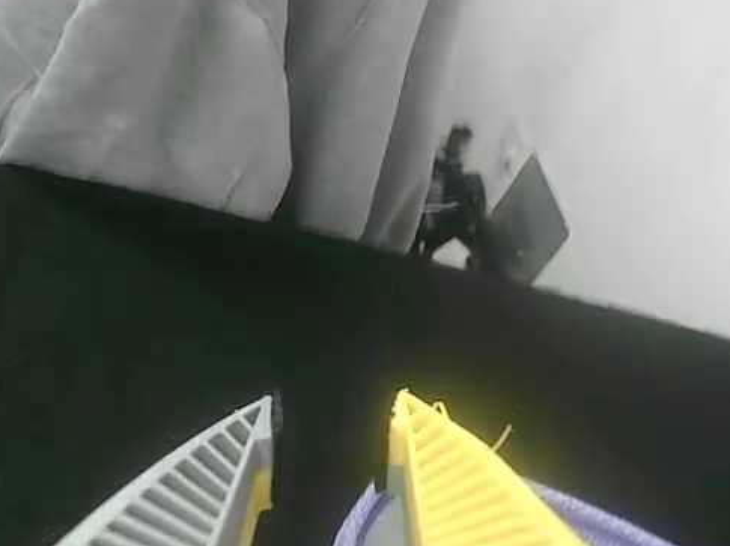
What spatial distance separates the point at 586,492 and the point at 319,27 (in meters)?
0.400

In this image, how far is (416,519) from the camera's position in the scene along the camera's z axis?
0.322 feet

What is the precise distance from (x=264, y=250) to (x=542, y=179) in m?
1.124

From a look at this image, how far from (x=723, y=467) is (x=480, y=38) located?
4.981 feet

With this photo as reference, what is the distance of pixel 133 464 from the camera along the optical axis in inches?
13.14

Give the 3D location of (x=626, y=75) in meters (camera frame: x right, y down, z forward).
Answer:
(0.468, -0.353, 1.239)

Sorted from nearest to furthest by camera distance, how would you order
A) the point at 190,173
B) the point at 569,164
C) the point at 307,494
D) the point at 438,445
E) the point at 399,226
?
the point at 438,445
the point at 307,494
the point at 190,173
the point at 399,226
the point at 569,164

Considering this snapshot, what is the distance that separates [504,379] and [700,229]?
0.742 meters

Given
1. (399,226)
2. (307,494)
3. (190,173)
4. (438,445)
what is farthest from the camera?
(399,226)

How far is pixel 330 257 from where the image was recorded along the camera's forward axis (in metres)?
0.487

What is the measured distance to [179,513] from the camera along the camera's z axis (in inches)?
3.88

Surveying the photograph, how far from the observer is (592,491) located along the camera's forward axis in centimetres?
41.4

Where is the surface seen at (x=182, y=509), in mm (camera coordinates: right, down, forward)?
(-27, 35, 99)

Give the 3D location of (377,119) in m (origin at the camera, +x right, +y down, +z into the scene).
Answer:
(0.011, -0.146, 0.649)

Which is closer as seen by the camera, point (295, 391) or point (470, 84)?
point (295, 391)

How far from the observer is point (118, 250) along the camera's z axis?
16.83 inches

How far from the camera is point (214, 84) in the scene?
1.530 feet

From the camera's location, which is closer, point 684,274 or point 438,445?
point 438,445

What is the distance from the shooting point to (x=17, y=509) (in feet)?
0.992

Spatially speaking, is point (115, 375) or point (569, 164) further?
point (569, 164)

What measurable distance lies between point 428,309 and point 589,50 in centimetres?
106.2

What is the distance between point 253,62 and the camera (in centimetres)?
46.6

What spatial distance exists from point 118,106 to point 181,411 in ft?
0.691
